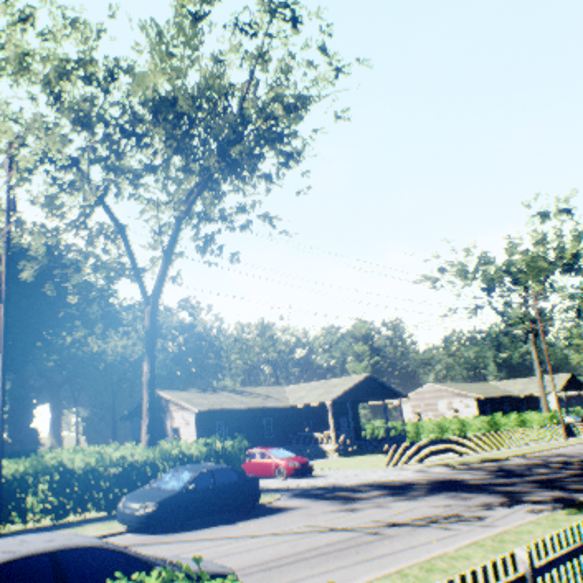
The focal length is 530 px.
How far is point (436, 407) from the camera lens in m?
68.5

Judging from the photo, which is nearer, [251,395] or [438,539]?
[438,539]

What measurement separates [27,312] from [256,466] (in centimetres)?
3531

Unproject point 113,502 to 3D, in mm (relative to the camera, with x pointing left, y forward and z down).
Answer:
(6524, 18400, 7649)

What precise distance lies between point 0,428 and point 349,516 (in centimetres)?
1027

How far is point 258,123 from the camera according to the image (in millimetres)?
27527

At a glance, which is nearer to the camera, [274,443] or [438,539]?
[438,539]

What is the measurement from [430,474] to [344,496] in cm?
718

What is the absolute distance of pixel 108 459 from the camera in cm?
1907

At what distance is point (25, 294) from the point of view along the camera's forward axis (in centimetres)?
5439

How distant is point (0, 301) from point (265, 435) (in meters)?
31.2

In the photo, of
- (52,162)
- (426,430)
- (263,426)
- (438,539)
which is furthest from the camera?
(426,430)

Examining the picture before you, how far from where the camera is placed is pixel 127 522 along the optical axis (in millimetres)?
14820

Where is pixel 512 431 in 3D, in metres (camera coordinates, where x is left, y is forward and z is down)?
(-16.05, 41.85, 10.44)

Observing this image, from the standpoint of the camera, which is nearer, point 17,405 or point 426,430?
point 426,430

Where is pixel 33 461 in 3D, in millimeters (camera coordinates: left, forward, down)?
(8792, 16910, 5778)

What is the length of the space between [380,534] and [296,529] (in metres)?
2.36

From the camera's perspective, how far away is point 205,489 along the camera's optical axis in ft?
53.1

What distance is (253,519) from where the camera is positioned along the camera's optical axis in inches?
639

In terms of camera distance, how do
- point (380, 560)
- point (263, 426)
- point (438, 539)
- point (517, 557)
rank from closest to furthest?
point (517, 557)
point (380, 560)
point (438, 539)
point (263, 426)

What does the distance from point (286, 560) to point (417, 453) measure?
2315cm

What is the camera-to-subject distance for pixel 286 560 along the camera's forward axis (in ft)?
36.0

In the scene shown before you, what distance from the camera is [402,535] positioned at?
1287 centimetres
